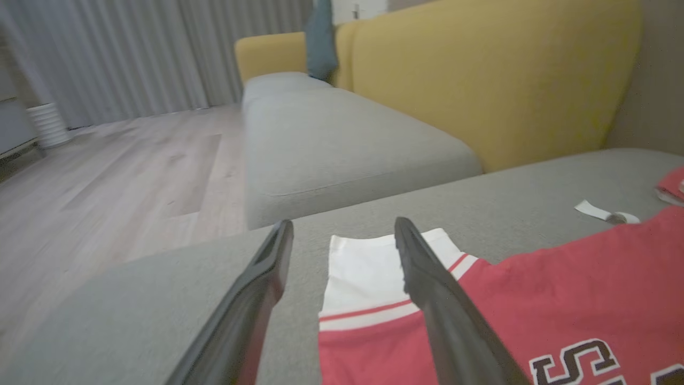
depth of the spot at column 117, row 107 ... 2.915 m
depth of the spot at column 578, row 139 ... 0.597 m
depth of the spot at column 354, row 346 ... 0.196 m
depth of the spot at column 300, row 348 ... 0.205 m
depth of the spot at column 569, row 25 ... 0.464 m
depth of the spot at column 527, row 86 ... 0.530 m
